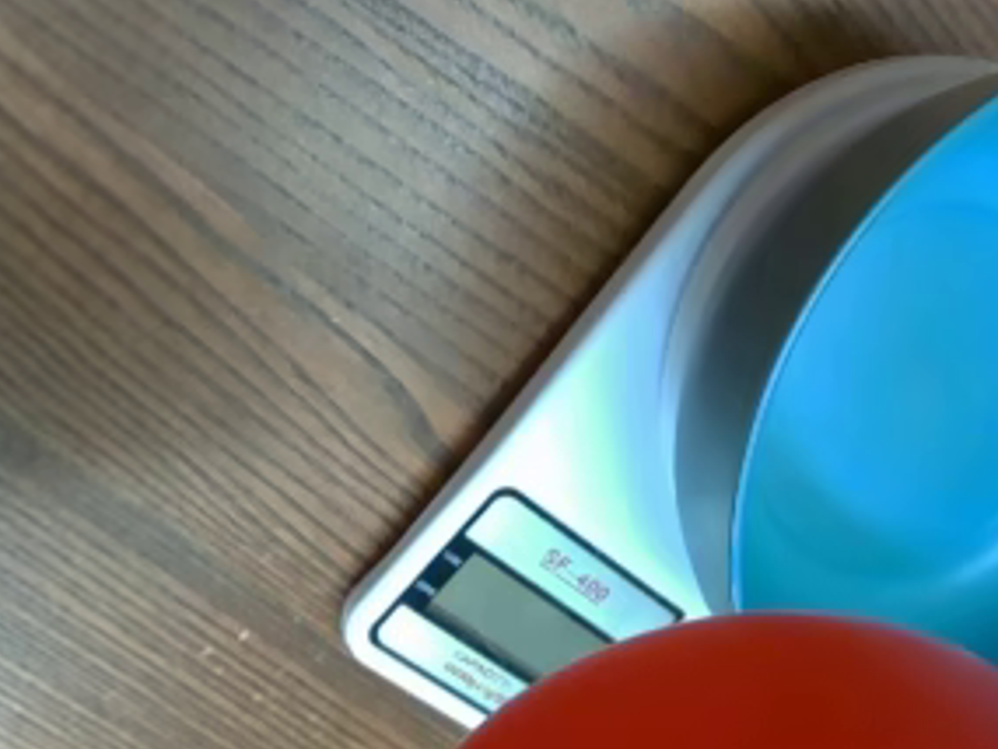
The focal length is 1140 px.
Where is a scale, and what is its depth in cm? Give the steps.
Position in the image: (562, 554)
Edge pixels: (446, 713), (979, 63)
Apparent span = sqrt((979 - 446)**2 + (713 - 63)**2) = 841 px
Real span ~ 20.8 cm
Distance from the camera = focal length * real span / apparent span = 1140 * 20.8 / 841 = 28.2 cm
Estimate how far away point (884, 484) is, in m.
0.29
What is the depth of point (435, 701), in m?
0.31
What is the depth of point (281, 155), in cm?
26.5
